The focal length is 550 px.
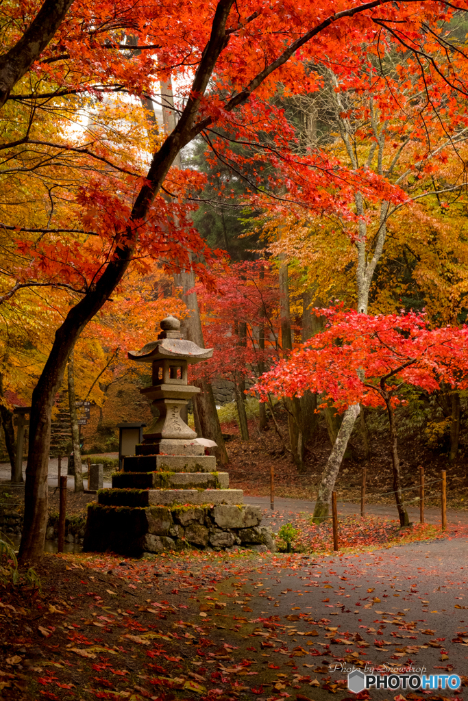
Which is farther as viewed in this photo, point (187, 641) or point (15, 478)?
point (15, 478)

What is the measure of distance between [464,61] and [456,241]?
7.06 meters

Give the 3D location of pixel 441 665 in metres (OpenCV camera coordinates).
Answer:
(1.44, 2.18, 3.78)

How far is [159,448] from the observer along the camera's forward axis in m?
9.48

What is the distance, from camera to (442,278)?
14.2m

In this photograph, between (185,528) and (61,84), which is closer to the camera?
(61,84)

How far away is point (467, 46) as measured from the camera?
1095cm

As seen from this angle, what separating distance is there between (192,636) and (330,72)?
40.9ft

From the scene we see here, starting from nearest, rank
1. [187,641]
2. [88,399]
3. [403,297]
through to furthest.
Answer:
1. [187,641]
2. [403,297]
3. [88,399]

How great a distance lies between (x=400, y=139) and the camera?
14633 mm

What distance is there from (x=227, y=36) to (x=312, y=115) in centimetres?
902

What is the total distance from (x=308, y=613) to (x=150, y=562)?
10.8 feet

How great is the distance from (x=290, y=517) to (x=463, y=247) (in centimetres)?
791

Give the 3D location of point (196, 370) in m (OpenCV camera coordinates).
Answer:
(-1.34, 0.72, 19.34)

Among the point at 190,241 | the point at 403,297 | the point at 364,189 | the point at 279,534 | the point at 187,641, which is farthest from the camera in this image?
the point at 403,297

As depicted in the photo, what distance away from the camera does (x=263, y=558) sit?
8.55 m

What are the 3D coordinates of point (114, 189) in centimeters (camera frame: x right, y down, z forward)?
(-166, -225, 761)

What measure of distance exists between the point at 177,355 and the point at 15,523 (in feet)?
32.7

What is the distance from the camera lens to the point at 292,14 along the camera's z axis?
5773 millimetres

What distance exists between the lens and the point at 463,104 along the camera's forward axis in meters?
12.9

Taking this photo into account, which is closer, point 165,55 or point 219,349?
point 165,55

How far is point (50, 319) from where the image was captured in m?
11.4

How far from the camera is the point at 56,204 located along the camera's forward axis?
11250 millimetres
